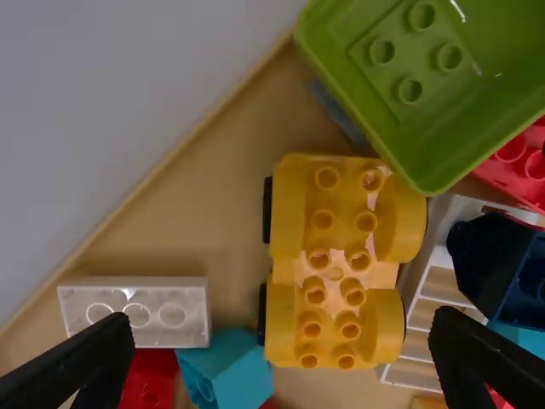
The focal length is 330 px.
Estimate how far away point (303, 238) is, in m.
0.126
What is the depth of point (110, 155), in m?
0.139
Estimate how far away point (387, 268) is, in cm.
13.5
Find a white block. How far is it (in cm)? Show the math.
Location: (167, 310)
Edges: (62, 311), (209, 311)
Size in the image = 209 − 62 = 147 px
True size ≈ 6.6 cm
Distance = focal length × true size / size in the image = 330 × 6.6 / 147 = 14.8 cm
